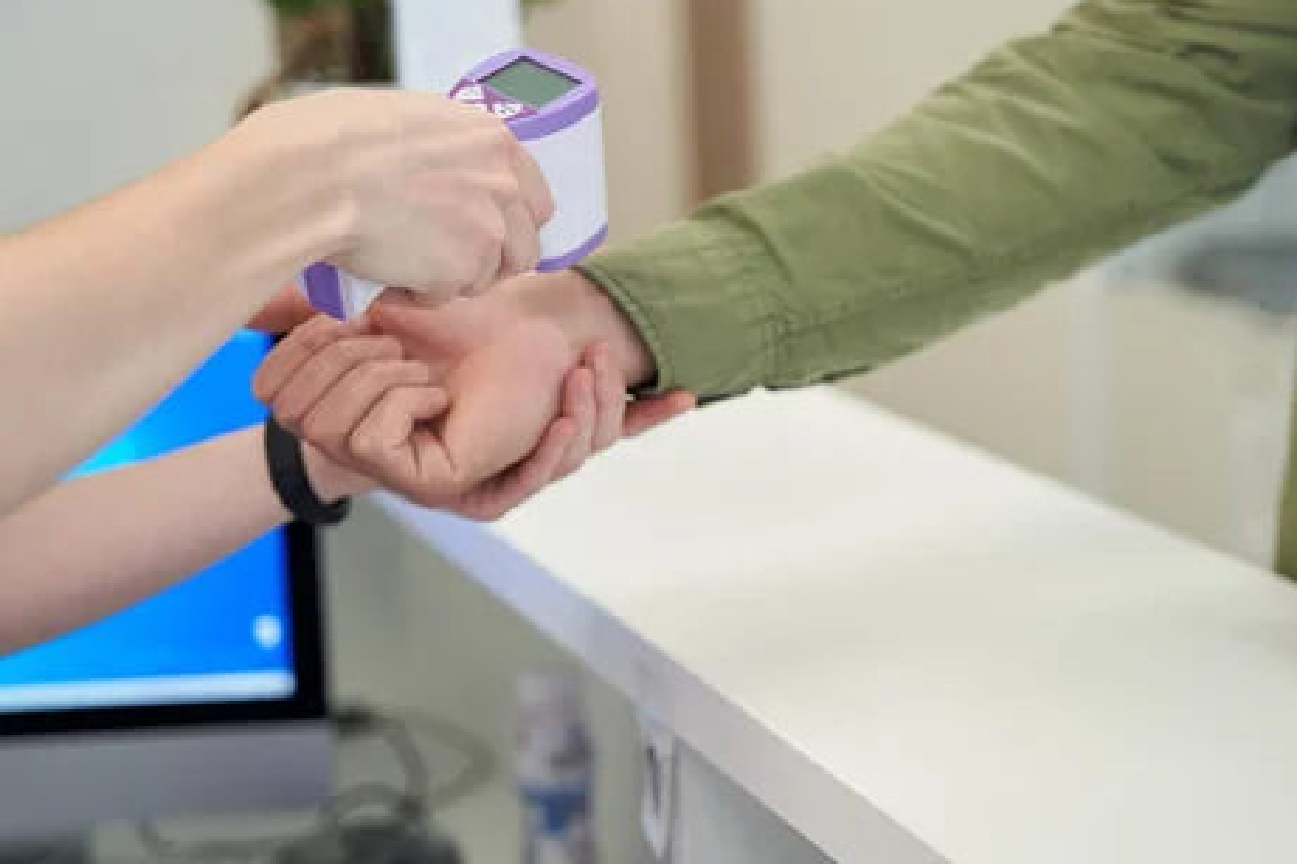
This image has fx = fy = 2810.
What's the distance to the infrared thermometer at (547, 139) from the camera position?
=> I'd estimate 1122 millimetres.
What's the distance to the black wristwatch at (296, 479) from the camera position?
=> I'd estimate 1276 millimetres.
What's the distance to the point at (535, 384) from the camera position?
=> I'd estimate 1211 millimetres.
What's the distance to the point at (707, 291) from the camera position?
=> I'd estimate 1234 millimetres.
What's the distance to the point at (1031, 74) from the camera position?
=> I'd estimate 1318 millimetres.
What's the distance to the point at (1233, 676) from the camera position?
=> I'd estimate 1130 millimetres.
